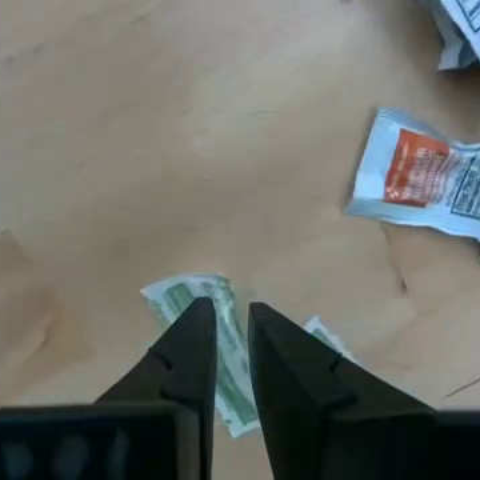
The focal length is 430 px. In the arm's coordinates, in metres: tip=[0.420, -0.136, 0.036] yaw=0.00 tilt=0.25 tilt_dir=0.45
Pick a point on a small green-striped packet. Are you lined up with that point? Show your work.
Small green-striped packet: at (171, 294)
Where the gripper would land: (214, 288)
Gap right in the image ≈ -0.013 m
Gap up in the image ≈ -0.001 m
Image right, in the arm's axes = (cos(yaw), sin(yaw)) = (cos(0.00), sin(0.00)) = (1.000, 0.000)
Image up, in the arm's axes = (-sin(yaw), cos(yaw)) = (0.000, 1.000)
Move = gap right · image right + gap up · image up = -0.013 · (1.000, 0.000) + (-0.001) · (0.000, 1.000) = (-0.013, -0.001) m
Target = tip + move = (0.420, -0.136) + (-0.013, -0.001) = (0.407, -0.137) m
Distance to move = √((-0.013)² + (-0.001)²) = 0.013 m
Lined up (within 0.02 m)? 0.013 < 0.02, so yes
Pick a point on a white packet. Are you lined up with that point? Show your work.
White packet: at (447, 186)
Where the gripper would land: (214, 288)
Gap right in the image ≈ 0.070 m
Gap up in the image ≈ 0.030 m
Image right, in the arm's axes = (cos(yaw), sin(yaw)) = (cos(0.00), sin(0.00)) = (1.000, 0.000)
Image up, in the arm's axes = (-sin(yaw), cos(yaw)) = (0.000, 1.000)
Move = gap right · image right + gap up · image up = 0.070 · (1.000, 0.000) + 0.030 · (0.000, 1.000) = (0.070, 0.030) m
Target = tip + move = (0.420, -0.136) + (0.070, 0.030) = (0.490, -0.106) m
Distance to move = √(0.070² + 0.030²) = 0.076 m
Lined up (within 0.02 m)? 0.076 ≥ 0.02, so no
